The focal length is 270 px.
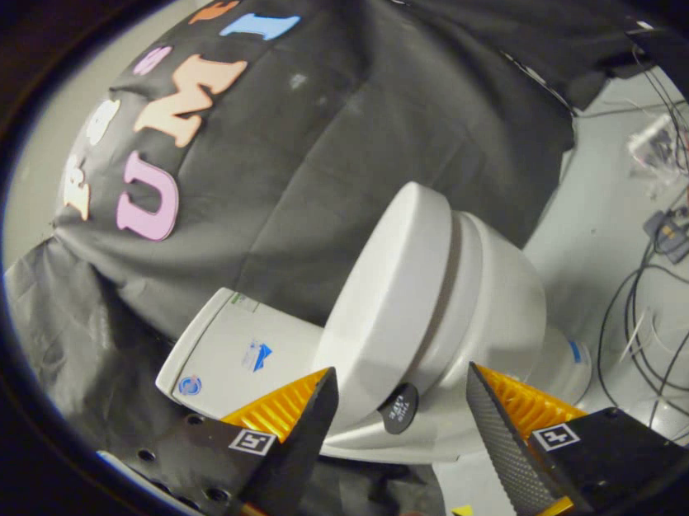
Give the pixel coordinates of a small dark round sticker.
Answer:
(399,409)

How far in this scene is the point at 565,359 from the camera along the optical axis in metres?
0.26

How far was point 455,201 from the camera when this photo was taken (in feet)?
2.24

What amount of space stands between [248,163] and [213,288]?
452 mm

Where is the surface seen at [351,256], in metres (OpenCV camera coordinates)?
(0.018, -0.004, 0.760)

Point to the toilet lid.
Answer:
[387,297]

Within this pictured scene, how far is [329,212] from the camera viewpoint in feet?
2.39

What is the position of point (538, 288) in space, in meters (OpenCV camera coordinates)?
(0.184, 0.034, 0.210)

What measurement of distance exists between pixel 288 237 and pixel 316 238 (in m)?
0.08

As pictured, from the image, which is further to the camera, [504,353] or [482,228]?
[482,228]

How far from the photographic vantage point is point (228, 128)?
667mm

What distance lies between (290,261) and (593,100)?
133.2 cm

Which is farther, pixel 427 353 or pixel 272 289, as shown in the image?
pixel 272 289

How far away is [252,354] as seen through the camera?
19.33 inches

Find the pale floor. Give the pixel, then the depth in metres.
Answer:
(597, 232), 0.407 metres

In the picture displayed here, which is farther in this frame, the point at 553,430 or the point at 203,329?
the point at 203,329

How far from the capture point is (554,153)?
586mm

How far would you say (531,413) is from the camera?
0.07m

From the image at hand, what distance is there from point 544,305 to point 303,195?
2.140 ft

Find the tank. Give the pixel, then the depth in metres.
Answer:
[234,355], 0.475 metres

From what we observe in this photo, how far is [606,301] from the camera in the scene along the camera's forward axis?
318mm
